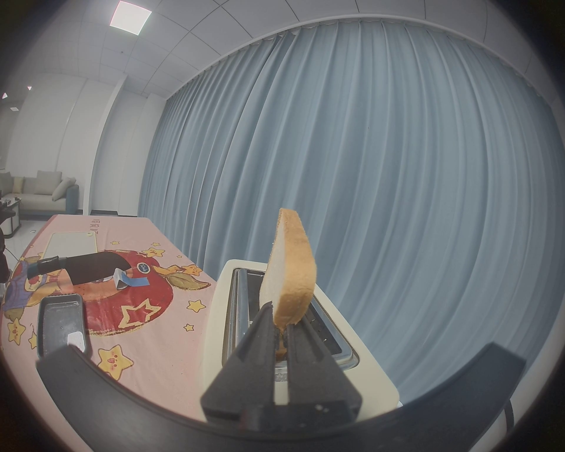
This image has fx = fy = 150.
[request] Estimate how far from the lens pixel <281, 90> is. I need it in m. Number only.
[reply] 0.881
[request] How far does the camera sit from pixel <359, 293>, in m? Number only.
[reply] 0.661
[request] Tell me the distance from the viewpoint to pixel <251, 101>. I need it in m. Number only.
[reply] 0.971
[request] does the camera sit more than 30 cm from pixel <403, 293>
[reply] yep
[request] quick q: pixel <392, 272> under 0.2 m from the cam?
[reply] nope
